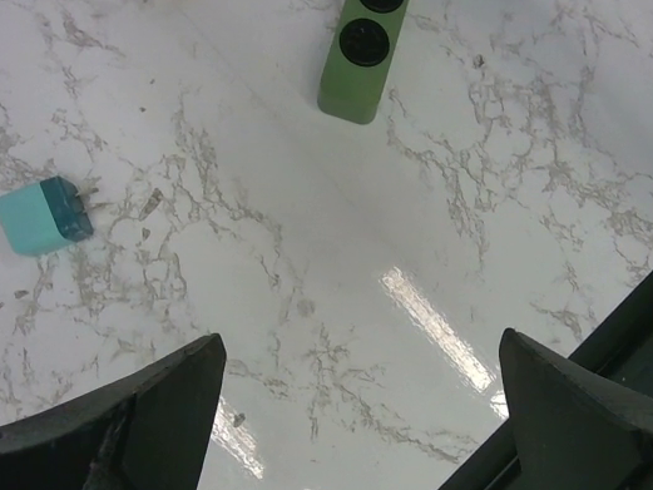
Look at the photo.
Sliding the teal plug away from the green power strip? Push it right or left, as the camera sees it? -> left
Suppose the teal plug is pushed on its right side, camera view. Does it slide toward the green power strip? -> no
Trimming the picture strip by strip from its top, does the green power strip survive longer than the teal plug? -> no
